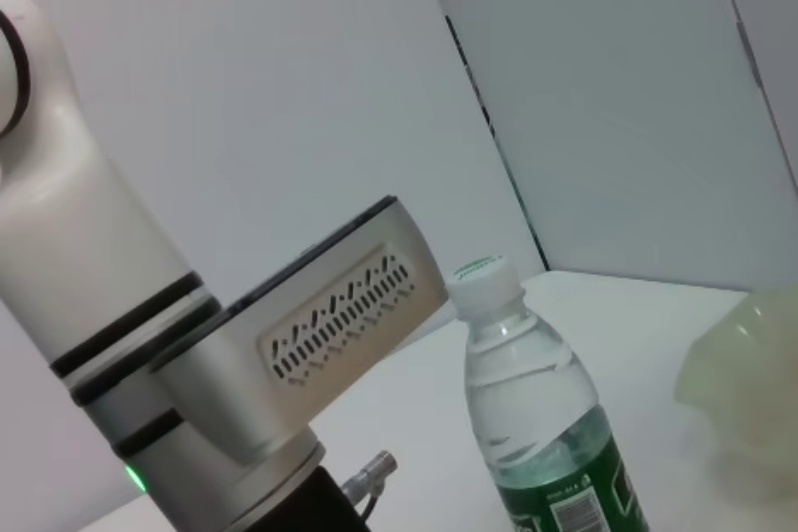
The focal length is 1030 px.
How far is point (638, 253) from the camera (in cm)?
92.8
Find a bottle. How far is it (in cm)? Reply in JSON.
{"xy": [549, 469], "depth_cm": 46.1}
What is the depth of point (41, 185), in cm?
37.0
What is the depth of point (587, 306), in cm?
93.0
